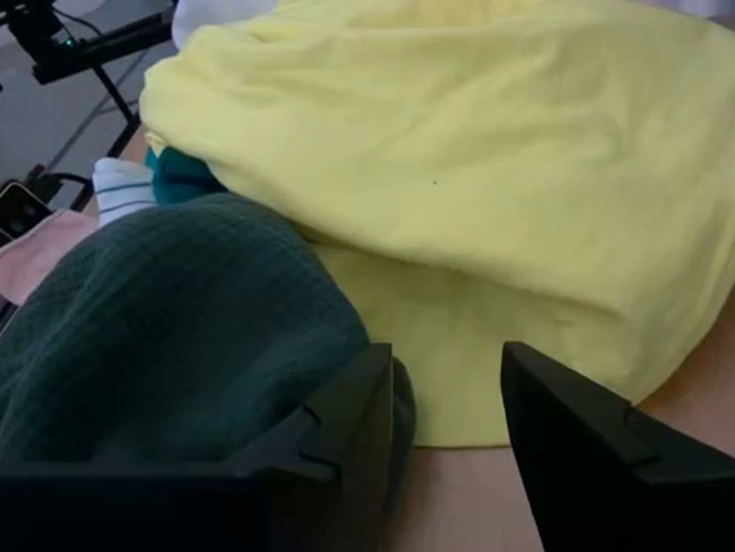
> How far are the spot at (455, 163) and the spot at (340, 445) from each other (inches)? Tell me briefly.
distance from the spot at (455, 163) to the spot at (340, 445) is roughly 6.6 inches
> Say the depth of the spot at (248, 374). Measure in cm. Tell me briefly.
The camera is separated from the spot at (248, 374) by 17.6 centimeters.
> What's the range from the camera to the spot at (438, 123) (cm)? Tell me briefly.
Looking through the camera, the spot at (438, 123) is about 22.2 centimeters away.
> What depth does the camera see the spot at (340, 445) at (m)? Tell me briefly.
The depth of the spot at (340, 445) is 0.062 meters.
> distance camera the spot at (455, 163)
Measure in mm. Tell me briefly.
The range from the camera to the spot at (455, 163) is 209 millimeters.
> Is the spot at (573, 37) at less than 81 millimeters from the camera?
no
